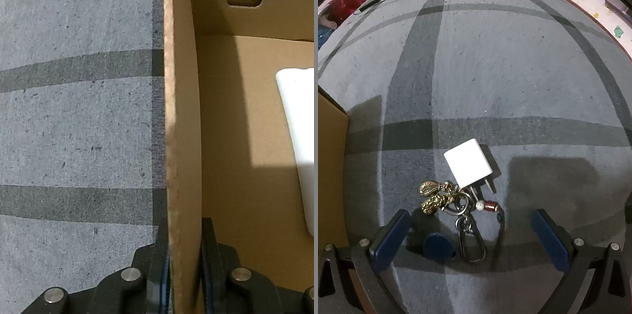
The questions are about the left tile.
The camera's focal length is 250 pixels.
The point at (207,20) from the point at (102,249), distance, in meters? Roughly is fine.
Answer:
0.20 meters
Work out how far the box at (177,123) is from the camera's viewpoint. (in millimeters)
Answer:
77 millimeters
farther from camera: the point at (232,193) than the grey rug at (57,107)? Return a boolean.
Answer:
false
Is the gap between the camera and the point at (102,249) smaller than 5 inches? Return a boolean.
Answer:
false
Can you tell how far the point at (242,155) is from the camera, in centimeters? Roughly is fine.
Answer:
18 centimeters
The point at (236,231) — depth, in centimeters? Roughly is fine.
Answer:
17 centimeters
